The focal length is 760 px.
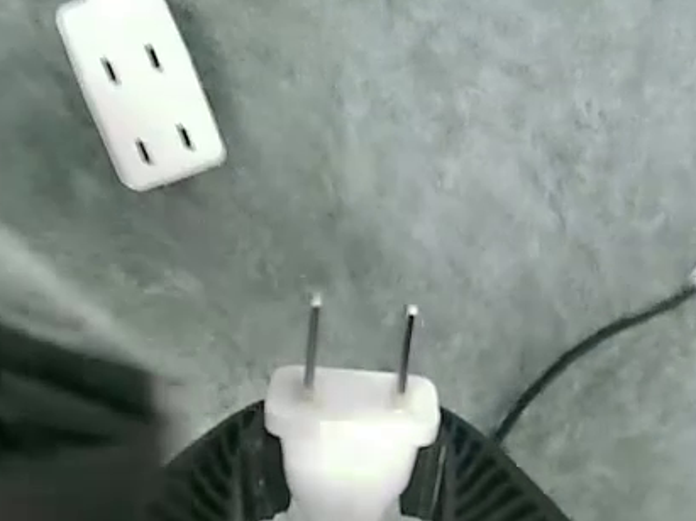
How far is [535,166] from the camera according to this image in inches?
10.03

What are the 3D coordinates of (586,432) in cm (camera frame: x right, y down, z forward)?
(9.0, 6.5, 28.0)

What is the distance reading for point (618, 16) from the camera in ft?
0.819

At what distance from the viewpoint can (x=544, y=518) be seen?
97 mm

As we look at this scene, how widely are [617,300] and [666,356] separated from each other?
0.032 meters

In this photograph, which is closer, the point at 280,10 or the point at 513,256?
the point at 280,10

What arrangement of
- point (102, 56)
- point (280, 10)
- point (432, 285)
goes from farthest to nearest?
point (432, 285) > point (280, 10) > point (102, 56)

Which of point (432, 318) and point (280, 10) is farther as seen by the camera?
point (432, 318)

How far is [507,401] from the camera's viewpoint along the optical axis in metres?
0.271

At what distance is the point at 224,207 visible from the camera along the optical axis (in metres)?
0.239

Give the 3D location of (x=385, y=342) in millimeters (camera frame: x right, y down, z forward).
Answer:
(13, 28, 257)

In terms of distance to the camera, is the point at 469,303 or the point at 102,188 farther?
the point at 469,303

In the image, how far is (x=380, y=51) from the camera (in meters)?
0.237

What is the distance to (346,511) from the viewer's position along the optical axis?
11.9cm

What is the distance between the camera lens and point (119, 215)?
0.234 m

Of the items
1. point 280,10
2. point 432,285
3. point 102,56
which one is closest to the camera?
point 102,56

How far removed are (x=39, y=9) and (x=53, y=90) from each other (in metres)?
0.021

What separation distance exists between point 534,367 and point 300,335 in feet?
0.282

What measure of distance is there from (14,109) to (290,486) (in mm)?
154

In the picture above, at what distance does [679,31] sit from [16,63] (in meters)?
0.206

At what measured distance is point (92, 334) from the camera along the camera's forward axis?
24.0 centimetres

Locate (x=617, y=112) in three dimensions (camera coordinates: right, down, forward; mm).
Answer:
(91, -50, 256)

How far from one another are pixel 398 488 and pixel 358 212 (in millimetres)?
138
